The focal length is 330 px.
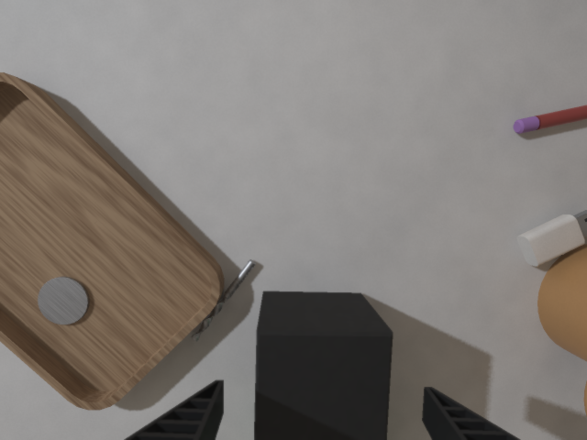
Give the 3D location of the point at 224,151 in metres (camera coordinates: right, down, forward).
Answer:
(-0.036, -0.036, 0.171)

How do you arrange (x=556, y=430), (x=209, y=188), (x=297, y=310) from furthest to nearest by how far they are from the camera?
(x=556, y=430) > (x=209, y=188) > (x=297, y=310)

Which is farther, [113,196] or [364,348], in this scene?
[113,196]

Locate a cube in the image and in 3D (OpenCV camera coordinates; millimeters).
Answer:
(321,368), at (11, 58, 127)

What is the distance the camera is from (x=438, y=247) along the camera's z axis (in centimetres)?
18.0

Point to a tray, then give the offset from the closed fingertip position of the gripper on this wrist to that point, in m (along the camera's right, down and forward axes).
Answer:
[90, 248], offset (-0.116, -0.053, 0.046)

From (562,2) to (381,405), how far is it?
22.1 cm

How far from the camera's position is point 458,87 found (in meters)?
0.174

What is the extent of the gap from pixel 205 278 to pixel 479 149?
162 mm

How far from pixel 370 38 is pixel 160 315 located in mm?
182

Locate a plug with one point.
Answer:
[553,238]

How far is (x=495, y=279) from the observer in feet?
0.601

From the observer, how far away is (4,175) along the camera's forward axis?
16.5 cm

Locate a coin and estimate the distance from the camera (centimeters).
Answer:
[63,300], 16.9 centimeters

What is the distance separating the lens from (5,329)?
164 mm

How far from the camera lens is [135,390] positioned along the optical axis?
0.180 metres

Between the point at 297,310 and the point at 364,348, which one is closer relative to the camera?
the point at 364,348

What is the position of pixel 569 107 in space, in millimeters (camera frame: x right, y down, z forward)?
(149, -61, 177)

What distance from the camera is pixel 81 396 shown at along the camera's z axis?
16.8cm

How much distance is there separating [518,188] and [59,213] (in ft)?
0.801

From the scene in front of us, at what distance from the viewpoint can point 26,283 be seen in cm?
16.9
